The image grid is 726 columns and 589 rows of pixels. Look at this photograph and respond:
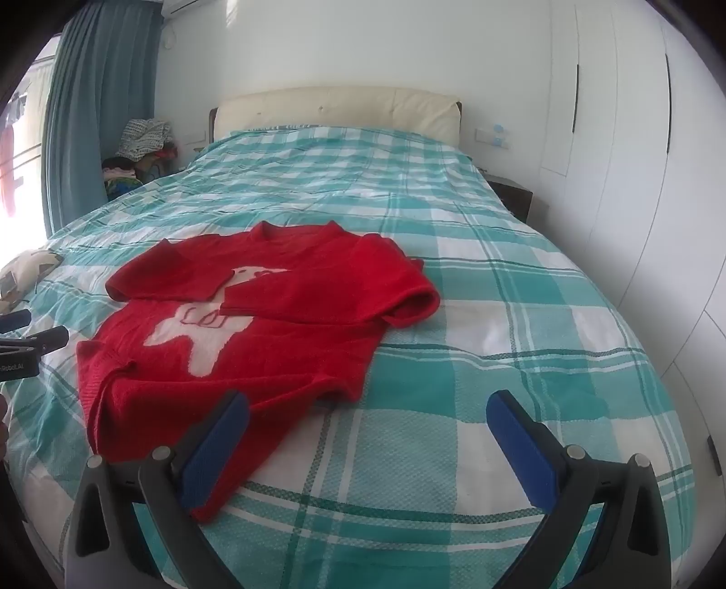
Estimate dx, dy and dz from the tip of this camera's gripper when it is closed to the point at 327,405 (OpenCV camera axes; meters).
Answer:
(-0.031, 0.035, 0.071)

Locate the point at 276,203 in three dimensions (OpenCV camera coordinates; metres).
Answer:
(-0.222, -0.262, 0.615)

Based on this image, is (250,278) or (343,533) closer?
(343,533)

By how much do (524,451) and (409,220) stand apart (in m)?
0.50

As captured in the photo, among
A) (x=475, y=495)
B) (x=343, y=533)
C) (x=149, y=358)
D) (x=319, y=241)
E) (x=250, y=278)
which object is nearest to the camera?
(x=343, y=533)

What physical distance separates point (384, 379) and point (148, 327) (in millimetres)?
270

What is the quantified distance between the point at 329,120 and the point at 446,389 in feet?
5.48

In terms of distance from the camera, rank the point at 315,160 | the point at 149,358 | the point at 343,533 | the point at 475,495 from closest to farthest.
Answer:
1. the point at 343,533
2. the point at 475,495
3. the point at 149,358
4. the point at 315,160

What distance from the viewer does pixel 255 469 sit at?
0.15 metres

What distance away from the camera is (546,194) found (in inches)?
58.06

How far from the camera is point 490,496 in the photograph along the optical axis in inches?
5.67

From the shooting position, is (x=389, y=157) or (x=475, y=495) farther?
(x=389, y=157)

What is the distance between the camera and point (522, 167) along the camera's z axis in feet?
5.07

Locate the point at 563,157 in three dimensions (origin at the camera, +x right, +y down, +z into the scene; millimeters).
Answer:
(1204, -947, 1206)

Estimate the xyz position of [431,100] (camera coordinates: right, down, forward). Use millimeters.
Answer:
(380, -1251, 1275)

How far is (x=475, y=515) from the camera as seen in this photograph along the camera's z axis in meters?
0.13

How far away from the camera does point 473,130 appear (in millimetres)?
1464

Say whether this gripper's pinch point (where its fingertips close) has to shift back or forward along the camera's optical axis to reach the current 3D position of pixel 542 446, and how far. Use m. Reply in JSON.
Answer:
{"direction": "back", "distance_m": 0.063}

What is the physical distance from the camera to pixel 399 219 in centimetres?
52.9

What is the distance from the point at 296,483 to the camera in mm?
149

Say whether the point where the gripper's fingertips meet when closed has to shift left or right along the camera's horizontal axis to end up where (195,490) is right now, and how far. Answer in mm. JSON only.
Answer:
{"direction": "left", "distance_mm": 50}

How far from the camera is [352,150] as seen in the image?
1255mm

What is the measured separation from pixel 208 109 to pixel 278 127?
0.84 metres

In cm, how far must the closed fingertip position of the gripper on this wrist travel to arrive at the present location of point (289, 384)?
8.7

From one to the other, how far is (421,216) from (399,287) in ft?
1.06

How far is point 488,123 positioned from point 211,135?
1.96m

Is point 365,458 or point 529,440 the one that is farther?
point 365,458
